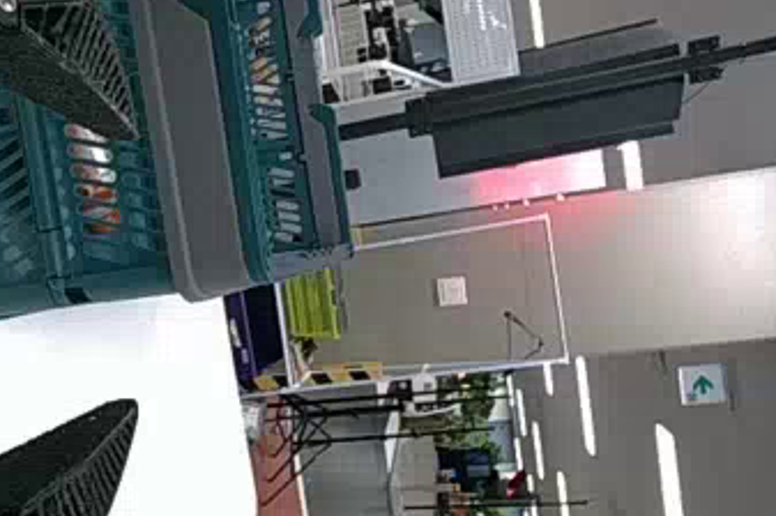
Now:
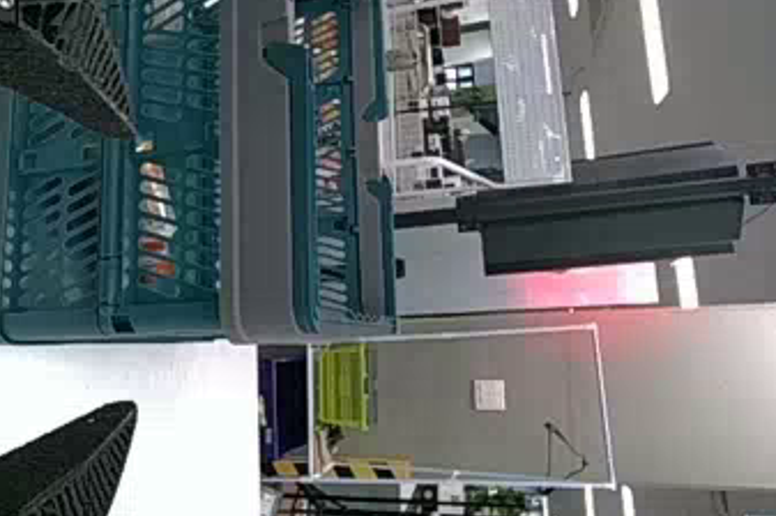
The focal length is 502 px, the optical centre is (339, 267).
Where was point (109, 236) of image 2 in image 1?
[44, 207]
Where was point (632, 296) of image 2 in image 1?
[581, 182]
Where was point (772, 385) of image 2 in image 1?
[705, 254]
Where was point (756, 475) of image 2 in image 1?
[688, 335]
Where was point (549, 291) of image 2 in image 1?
[503, 186]
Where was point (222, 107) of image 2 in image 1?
[139, 51]
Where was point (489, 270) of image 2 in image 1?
[443, 173]
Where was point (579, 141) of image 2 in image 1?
[525, 29]
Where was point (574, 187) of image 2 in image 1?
[520, 80]
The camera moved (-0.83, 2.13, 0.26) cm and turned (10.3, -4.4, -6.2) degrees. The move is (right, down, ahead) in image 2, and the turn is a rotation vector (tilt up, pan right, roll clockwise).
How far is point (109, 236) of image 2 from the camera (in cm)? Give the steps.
Match in image 1: (44, 207)
Lens distortion: small
Without the rotation = (44, 207) rotated by (-10.3, 4.4, 6.2) degrees = (99, 270)
Shift in y = 270 - 236 = 34 px
Pixels from centre = 270 - 267 = 3 px
Depth = (focal length * move down - pixels from centre * move ahead) / shift = (502 * 2.13 - 3 * 0.26) / 34 = (1069.26 - 0.78) / 34 = 1068.48 / 34 = 31.4 cm
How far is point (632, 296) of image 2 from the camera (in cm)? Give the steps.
Match in image 1: (581, 182)
Lens distortion: small
Without the rotation = (581, 182) rotated by (-10.3, 4.4, 6.2) degrees = (631, 301)
Shift in y = 301 - 296 = 5 px, too small to triangulate
Estimated depth: about 206.2 cm
